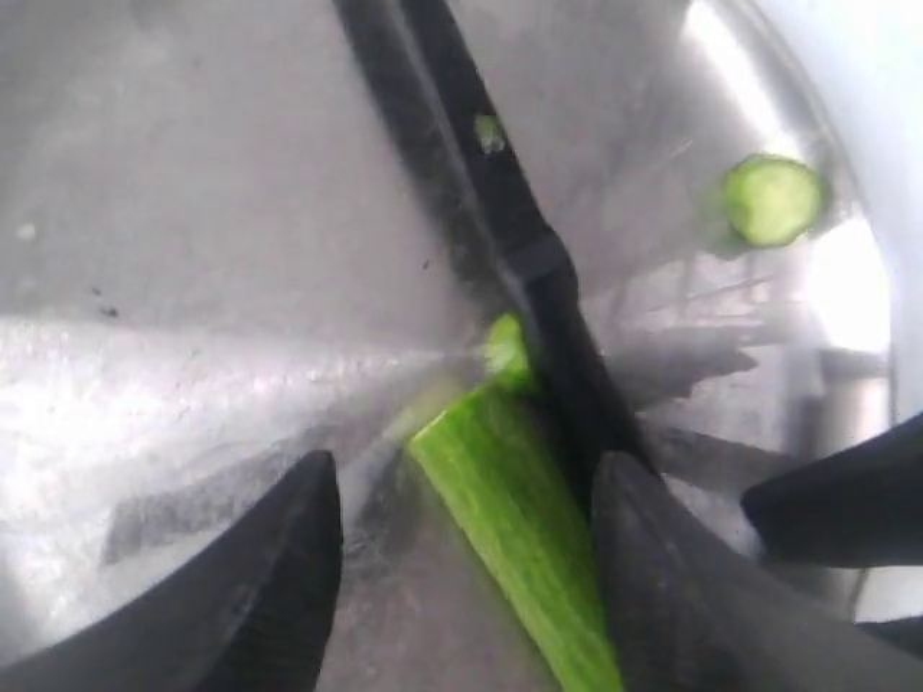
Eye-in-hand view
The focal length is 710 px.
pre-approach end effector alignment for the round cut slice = Right by 9.1cm / up by 2.9cm.
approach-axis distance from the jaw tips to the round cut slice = 10.9cm.
